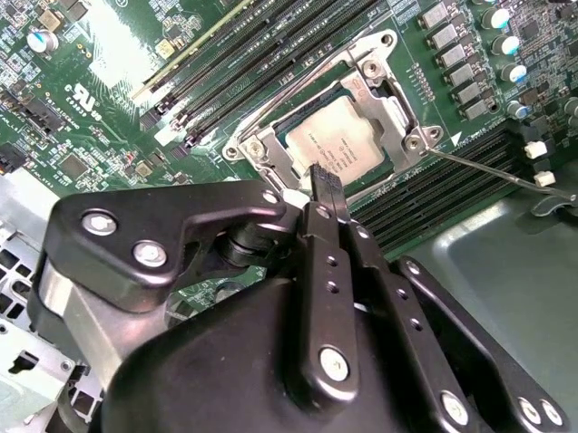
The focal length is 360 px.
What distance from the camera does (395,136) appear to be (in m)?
0.175

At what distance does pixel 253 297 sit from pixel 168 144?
0.134 meters

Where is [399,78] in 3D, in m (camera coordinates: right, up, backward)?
(0.054, 0.068, -0.175)

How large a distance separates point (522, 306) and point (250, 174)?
15.0 cm

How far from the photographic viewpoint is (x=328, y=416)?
61mm

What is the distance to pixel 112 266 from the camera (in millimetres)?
66

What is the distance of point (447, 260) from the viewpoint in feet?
0.699

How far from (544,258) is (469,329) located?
110mm

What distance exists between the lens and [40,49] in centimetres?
15.4

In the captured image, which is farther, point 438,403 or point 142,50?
point 142,50

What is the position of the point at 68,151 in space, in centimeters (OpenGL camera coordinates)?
(-11.6, 3.4, -18.7)

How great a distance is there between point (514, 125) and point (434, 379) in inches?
6.33

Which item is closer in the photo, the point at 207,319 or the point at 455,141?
the point at 207,319

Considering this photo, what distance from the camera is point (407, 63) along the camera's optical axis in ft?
0.564

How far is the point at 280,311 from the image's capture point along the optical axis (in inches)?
3.13

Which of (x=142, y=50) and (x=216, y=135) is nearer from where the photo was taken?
(x=142, y=50)

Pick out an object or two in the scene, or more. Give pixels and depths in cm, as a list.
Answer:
- small silvery-tan square cpu [341,144]: 18.3 cm
- thin silvery metal cpu cover [403,113]: 17.1 cm

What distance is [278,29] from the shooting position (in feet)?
0.523
